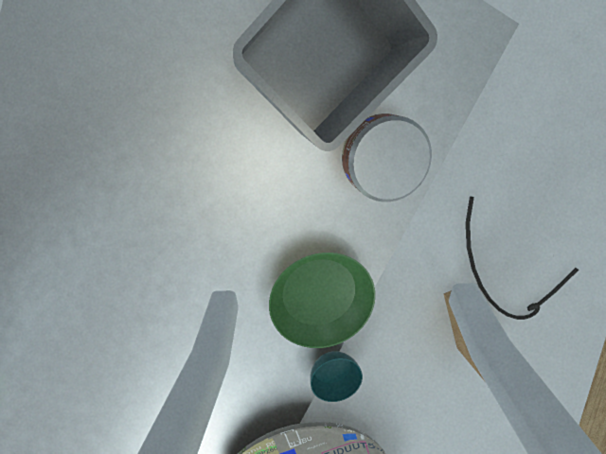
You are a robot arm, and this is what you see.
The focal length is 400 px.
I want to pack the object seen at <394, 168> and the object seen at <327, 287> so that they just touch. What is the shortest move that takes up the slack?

7 cm

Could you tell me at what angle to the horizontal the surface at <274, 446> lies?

1 degree

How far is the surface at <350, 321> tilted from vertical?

39 degrees

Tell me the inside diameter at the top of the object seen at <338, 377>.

6 cm

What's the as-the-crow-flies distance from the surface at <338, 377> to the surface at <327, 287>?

13 cm

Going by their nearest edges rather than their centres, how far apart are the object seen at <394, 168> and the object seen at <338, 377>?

19 cm

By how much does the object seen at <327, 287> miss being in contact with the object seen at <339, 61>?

12 cm

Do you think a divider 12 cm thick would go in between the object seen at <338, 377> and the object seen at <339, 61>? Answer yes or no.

yes

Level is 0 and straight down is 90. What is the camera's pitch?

68 degrees

